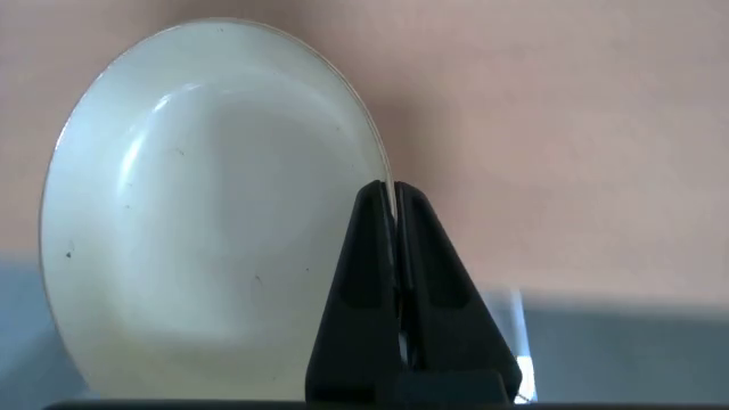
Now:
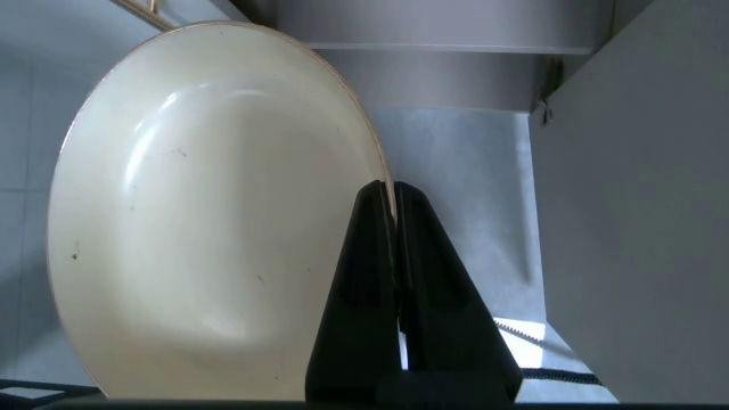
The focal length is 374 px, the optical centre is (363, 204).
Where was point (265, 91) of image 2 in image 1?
moved
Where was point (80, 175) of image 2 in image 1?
moved
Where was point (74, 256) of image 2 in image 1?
moved
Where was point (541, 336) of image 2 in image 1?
out of view
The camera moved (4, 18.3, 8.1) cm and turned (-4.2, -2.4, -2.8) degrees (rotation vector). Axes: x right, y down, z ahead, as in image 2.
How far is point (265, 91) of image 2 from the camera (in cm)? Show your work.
In image 1: it moved, so can't triangulate
Depth by eye ≈ 15.2 cm
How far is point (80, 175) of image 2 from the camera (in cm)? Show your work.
In image 1: it moved, so can't triangulate
Depth by eye ≈ 15.3 cm
